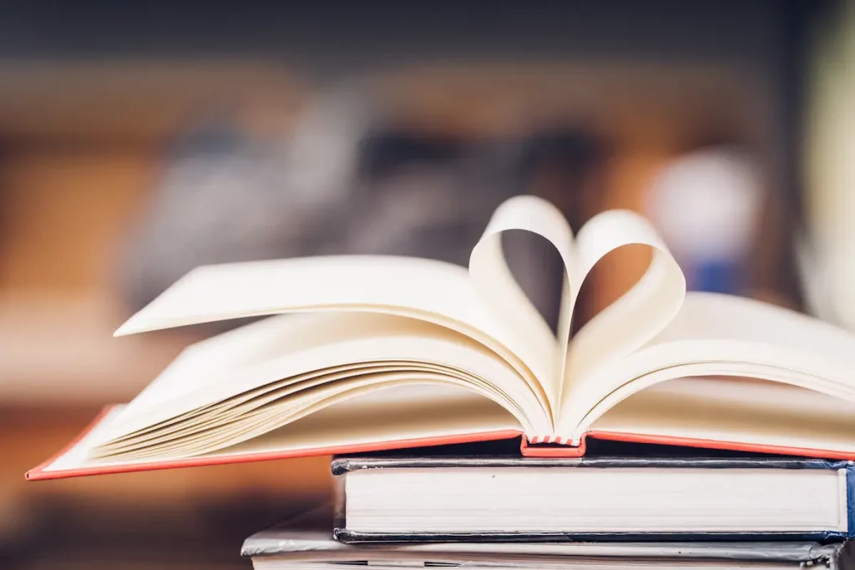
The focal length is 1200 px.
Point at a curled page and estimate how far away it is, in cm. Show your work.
Location: (513, 296)
Edges: (510, 199), (553, 416)
Size in pixels = sqrt((553 - 510)**2 + (416 - 199)**2) = 221 px
Physical size ~ 6.6 cm
Depth = focal length * physical size / size in pixels = 1200 * 6.6 / 221 = 35.8 cm
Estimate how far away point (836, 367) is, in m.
0.350
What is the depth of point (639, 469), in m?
0.352
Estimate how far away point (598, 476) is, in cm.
35.2
